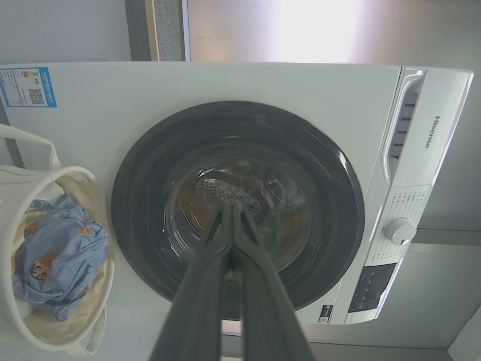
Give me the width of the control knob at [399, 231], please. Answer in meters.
0.053 m

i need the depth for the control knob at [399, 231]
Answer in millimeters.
474 mm

